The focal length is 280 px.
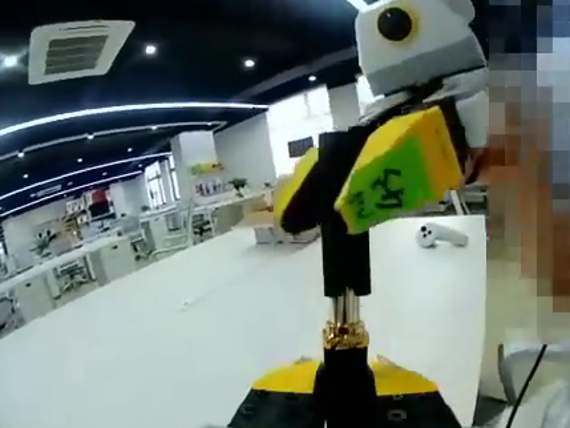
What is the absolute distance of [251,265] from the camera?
831 millimetres

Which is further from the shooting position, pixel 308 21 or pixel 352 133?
pixel 308 21

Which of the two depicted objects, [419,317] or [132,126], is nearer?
[419,317]

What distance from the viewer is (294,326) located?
44.4 centimetres

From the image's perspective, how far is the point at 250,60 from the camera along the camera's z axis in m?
3.917

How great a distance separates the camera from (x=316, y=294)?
0.542m

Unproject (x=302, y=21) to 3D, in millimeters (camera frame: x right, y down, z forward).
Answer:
(87, -2482, 3014)

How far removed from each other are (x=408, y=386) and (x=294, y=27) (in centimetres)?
397.6

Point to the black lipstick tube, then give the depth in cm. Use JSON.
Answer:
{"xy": [344, 391], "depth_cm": 8.4}

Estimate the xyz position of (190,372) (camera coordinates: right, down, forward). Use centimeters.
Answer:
(-15.6, 23.4, 36.2)

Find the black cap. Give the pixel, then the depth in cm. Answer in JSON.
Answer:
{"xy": [344, 257], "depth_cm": 9.4}

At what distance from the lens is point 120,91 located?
344.3 centimetres

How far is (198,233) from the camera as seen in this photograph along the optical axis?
15.933ft

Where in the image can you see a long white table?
(112, 358)

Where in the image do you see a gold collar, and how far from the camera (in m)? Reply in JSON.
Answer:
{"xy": [340, 335], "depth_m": 0.088}

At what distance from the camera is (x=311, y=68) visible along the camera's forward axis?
4.407 m

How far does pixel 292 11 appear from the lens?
2.735m

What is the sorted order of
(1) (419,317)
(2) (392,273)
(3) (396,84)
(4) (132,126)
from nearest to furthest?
(3) (396,84) < (1) (419,317) < (2) (392,273) < (4) (132,126)

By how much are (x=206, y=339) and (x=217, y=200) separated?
4.431 metres

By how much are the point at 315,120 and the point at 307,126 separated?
0.220 metres

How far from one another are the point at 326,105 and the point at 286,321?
5343mm
